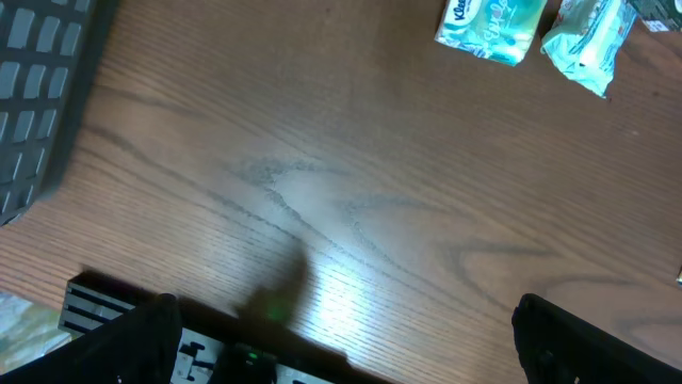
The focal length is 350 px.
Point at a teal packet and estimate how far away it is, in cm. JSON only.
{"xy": [583, 41], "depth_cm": 25.8}
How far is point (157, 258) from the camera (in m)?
0.354
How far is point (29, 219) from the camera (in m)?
0.349
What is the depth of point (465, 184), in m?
0.329
